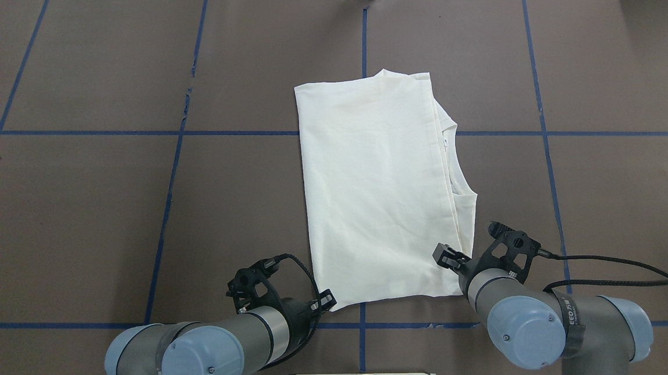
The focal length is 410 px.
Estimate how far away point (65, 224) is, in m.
0.82
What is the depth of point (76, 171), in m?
0.86
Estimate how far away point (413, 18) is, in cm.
101.7
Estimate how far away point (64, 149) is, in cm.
87.4
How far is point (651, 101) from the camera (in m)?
0.94
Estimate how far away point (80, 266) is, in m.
0.79
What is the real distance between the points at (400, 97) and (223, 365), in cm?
66.2
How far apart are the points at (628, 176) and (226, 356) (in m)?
0.85
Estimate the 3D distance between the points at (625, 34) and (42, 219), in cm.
137.3
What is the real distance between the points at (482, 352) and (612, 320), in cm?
30.9
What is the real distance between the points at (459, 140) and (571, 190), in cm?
25.4
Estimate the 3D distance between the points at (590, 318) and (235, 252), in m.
0.62
